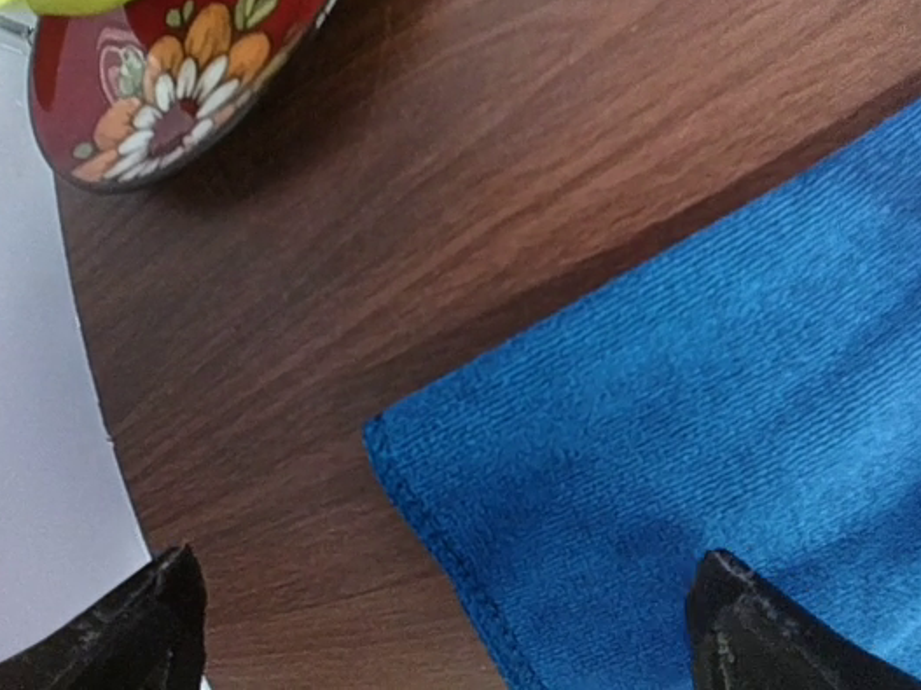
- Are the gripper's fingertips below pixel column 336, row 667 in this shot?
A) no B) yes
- A)
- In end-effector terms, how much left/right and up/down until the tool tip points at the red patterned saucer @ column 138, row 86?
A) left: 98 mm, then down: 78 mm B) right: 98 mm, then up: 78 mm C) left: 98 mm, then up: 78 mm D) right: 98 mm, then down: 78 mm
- C)
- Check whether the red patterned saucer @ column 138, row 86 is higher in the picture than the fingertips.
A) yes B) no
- A)
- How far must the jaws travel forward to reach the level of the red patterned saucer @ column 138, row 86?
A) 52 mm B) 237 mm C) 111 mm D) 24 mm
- C)
